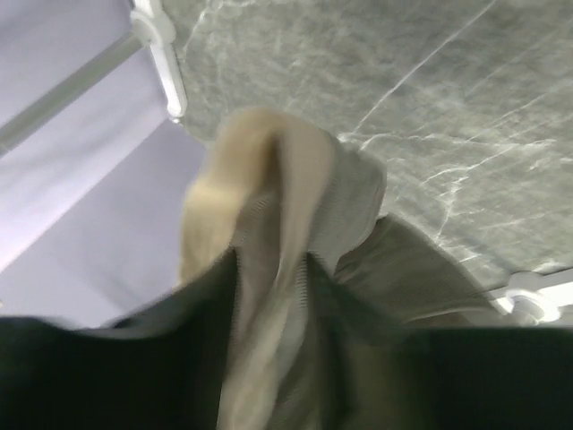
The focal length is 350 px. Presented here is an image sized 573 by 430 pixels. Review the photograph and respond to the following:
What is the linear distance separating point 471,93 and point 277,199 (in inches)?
8.51

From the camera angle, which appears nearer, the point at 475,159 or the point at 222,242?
the point at 222,242

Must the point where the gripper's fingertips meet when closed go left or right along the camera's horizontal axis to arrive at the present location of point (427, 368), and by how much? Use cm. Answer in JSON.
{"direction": "right", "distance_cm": 1.9}

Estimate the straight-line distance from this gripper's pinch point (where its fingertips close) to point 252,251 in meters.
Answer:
0.009

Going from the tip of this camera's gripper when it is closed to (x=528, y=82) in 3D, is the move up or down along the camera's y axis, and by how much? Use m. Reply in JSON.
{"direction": "up", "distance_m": 0.112}

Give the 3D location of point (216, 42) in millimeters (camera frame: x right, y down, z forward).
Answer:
(-87, -220, 439)

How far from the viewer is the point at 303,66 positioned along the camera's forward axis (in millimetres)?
375

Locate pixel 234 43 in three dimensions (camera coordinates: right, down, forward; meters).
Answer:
(-0.061, -0.208, 0.418)

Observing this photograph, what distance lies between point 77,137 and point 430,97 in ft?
1.977

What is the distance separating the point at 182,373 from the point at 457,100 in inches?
11.94

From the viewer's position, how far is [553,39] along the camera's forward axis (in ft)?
0.711

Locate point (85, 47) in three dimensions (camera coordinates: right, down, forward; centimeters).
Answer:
(-31.8, -27.0, 55.2)

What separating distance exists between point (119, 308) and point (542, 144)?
65.4 centimetres

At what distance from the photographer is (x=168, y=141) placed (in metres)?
0.770

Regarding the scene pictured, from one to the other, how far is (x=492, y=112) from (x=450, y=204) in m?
0.138

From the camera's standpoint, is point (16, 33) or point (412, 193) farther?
point (16, 33)

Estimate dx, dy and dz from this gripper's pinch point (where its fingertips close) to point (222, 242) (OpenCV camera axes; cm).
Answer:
(-2.2, -0.6, 0.7)

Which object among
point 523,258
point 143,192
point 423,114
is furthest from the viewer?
point 143,192

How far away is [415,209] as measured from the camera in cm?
44.6

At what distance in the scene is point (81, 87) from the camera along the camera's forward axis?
0.429m

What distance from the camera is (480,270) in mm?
459

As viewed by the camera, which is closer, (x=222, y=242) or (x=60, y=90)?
(x=222, y=242)

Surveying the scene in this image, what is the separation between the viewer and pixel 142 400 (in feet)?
0.192

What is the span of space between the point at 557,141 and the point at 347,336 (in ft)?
0.949

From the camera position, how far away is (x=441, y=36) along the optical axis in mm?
258

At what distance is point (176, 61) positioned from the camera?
0.539m

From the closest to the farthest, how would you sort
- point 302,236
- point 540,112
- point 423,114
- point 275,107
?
point 302,236 → point 540,112 → point 423,114 → point 275,107
